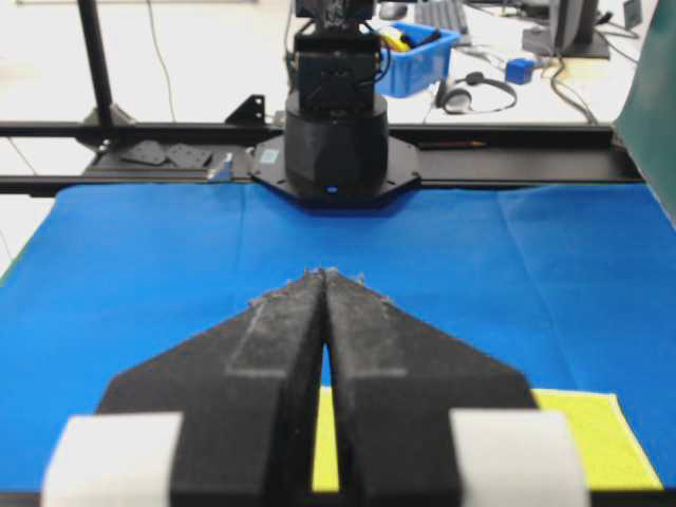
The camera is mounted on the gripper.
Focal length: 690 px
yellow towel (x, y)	(586, 437)
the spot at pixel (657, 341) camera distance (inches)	23.7
